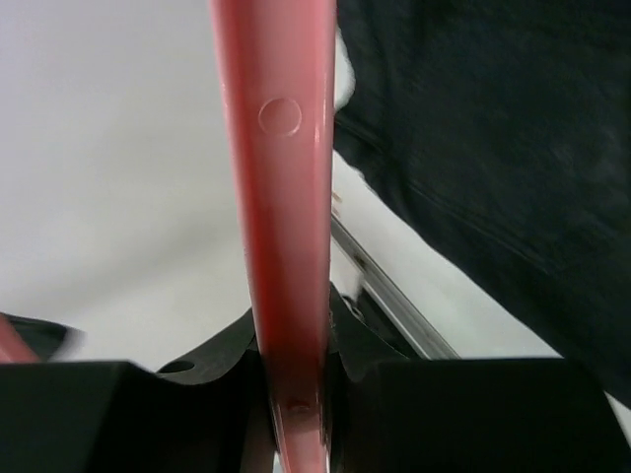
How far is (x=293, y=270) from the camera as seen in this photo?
0.231 ft

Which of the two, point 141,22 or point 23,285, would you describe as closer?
point 141,22

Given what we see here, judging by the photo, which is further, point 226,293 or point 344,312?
point 226,293

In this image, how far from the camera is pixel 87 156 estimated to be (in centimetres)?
44.6

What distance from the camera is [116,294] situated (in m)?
0.551

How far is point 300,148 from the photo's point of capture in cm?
5.9

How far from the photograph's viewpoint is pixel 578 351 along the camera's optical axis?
176 mm

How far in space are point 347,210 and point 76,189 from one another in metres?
0.324

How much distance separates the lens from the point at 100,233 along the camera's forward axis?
19.58 inches

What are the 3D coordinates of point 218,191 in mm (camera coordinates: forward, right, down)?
(531, -135, -65)

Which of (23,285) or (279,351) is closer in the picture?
(279,351)

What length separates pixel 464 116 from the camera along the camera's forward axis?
20.8 cm

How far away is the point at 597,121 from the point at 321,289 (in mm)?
141

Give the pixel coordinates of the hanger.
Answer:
(281, 148)

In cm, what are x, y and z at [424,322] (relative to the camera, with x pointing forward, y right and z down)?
(35.2, 9.7, 7.5)

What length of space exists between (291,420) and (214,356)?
27 mm

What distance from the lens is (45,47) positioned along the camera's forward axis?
1.250 ft

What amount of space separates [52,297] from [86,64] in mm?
305
